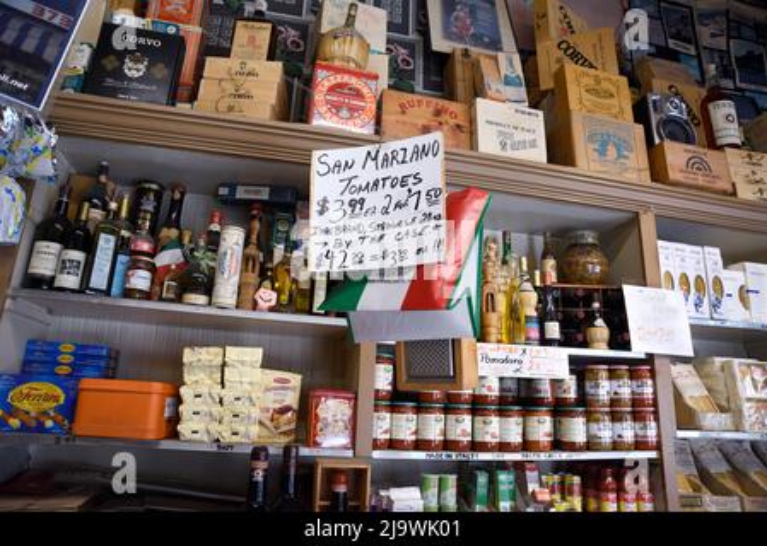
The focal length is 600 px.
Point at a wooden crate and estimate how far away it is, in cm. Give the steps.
Position in the image: (426, 118)
Edges: (381, 110), (470, 127)
Apparent size = sqrt((470 - 381)^2 + (127 - 110)^2) = 91 px
Real size ≈ 28.7 cm
Depth = focal length * real size / apparent size = 600 * 28.7 / 91 = 189.2 cm
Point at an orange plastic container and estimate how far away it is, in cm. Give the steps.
Position in the image: (125, 410)
Edges: (77, 408), (176, 410)
Apparent size = sqrt((176 - 77)^2 + (410 - 408)^2) = 99 px
Real size ≈ 26.0 cm
Depth = focal length * real size / apparent size = 600 * 26.0 / 99 = 157.6 cm
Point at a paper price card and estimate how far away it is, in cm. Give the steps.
Position in the image: (378, 205)
Edges: (310, 248), (443, 166)
Apparent size = sqrt((443 - 310)^2 + (248 - 166)^2) = 156 px
Real size ≈ 31.0 cm
Depth = focal length * real size / apparent size = 600 * 31.0 / 156 = 119.2 cm
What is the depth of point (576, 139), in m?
1.995
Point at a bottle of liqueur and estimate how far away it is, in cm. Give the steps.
Position in the image: (48, 244)
Edges: (35, 287), (67, 185)
Apparent size = sqrt((67 - 35)^2 + (287 - 185)^2) = 107 px
Real size ≈ 29.6 cm
Depth = focal length * real size / apparent size = 600 * 29.6 / 107 = 166.0 cm
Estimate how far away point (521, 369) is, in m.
1.805
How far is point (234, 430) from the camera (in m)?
1.622
